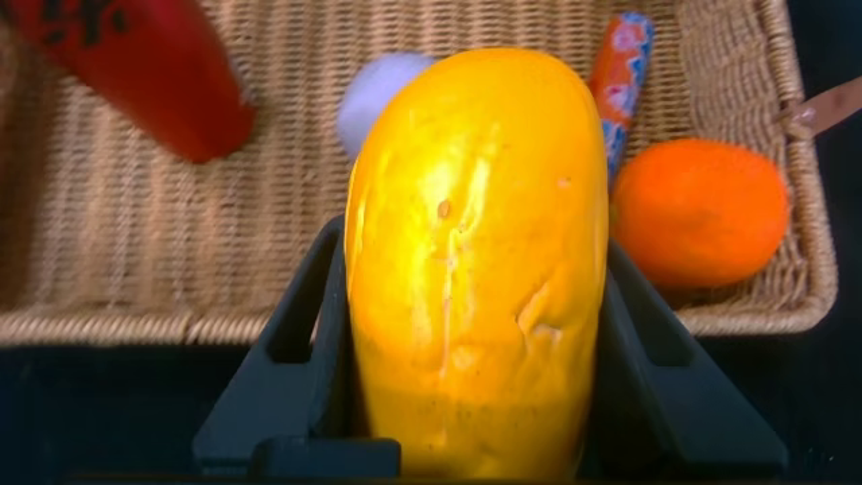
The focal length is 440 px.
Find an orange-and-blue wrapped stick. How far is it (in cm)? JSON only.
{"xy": [622, 74], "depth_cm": 23.7}
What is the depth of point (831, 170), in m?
0.27
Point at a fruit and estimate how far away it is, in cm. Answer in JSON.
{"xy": [470, 256], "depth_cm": 8.2}
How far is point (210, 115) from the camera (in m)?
0.20
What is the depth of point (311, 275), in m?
0.10
